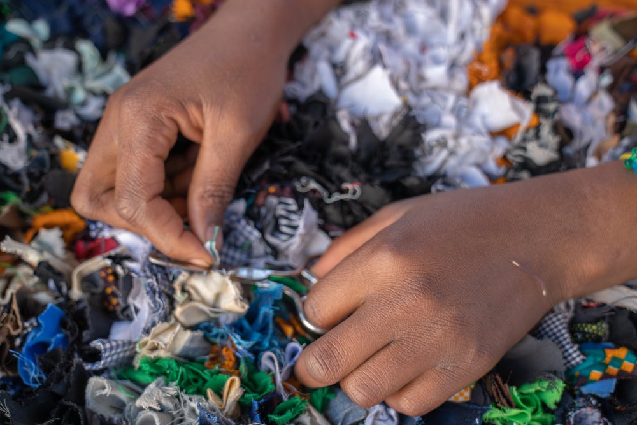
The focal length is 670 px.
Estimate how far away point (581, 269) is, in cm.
31.3
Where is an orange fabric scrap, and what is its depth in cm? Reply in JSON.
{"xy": [59, 222], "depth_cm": 34.0}
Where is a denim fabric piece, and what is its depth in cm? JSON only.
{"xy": [41, 345], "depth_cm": 30.0}
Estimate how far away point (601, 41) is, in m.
0.440
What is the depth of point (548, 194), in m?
0.320
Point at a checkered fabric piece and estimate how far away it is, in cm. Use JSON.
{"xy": [560, 338], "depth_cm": 31.0}
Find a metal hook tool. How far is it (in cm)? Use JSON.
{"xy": [253, 280], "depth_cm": 31.6}
